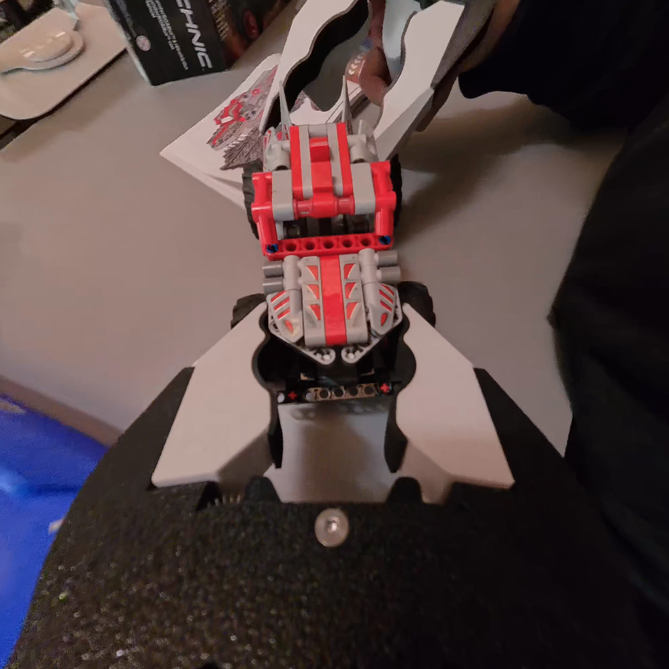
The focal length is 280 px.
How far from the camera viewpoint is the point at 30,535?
0.168 metres

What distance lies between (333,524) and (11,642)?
0.777ft

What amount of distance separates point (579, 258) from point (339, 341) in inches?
8.44

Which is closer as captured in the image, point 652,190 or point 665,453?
point 665,453

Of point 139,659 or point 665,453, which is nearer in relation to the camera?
point 139,659

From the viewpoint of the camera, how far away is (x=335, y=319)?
0.353 ft

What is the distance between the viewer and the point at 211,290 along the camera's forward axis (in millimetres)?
227

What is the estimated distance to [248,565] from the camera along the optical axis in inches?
1.78

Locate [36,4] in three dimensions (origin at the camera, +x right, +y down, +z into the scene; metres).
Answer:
(-1.503, -1.667, 1.417)

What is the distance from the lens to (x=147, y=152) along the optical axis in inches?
11.39

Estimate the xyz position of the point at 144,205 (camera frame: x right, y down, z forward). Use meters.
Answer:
(-0.178, -0.121, 0.263)

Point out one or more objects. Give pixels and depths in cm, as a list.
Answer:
- open instruction booklet (224, 145): 28.3 cm
- grey table (90, 253): 24.5 cm
- black set box (174, 47): 30.6 cm
- dark sleeve (615, 253): 17.8 cm

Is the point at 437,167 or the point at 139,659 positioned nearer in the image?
the point at 139,659

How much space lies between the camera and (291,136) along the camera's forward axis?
0.399 ft

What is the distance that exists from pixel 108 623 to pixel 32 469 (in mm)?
108

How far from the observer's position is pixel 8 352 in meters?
0.214

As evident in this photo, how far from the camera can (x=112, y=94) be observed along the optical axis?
1.074ft

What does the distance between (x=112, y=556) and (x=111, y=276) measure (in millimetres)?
254
